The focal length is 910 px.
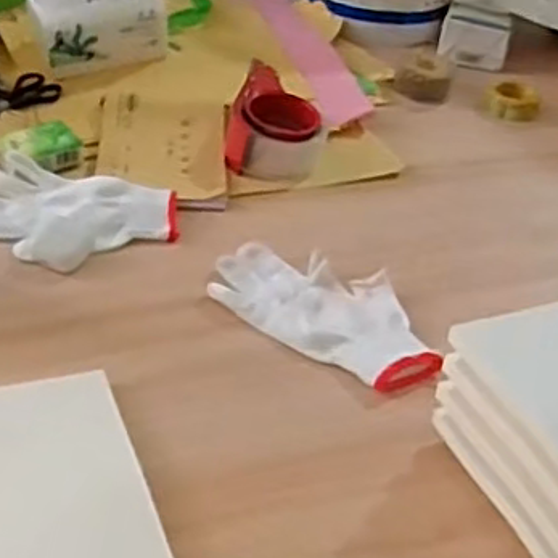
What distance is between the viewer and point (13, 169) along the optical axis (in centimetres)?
85.3

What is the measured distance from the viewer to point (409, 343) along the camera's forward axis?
2.346 feet

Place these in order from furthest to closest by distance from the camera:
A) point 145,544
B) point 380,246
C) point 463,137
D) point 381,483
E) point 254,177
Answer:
point 463,137, point 254,177, point 380,246, point 381,483, point 145,544

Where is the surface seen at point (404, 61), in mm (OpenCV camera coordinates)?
(155, -268, 1122)

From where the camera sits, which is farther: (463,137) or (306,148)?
(463,137)

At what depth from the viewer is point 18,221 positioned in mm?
799

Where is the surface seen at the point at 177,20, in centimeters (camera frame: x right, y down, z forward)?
(-12.7, -32.4, 112.4)

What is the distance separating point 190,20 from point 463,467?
716 millimetres

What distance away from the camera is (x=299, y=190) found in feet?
2.967

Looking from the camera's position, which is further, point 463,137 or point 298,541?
point 463,137

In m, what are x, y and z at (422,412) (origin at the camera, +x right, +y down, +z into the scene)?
(0.103, 0.096, 0.667)

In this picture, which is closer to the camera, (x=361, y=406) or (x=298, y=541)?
(x=298, y=541)

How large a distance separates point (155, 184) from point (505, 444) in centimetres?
45.0

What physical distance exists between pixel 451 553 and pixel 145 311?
0.988ft

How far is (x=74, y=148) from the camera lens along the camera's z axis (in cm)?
88.1

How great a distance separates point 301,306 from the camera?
0.741 metres

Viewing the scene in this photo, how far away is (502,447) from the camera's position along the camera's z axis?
577 mm

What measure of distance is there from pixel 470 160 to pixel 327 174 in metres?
0.162

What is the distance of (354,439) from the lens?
0.636 meters

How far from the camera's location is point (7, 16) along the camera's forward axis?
108.1 centimetres

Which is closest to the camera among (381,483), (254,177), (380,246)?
(381,483)

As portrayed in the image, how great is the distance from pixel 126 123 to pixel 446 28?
49.0 centimetres

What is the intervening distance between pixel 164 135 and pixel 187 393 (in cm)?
36.2
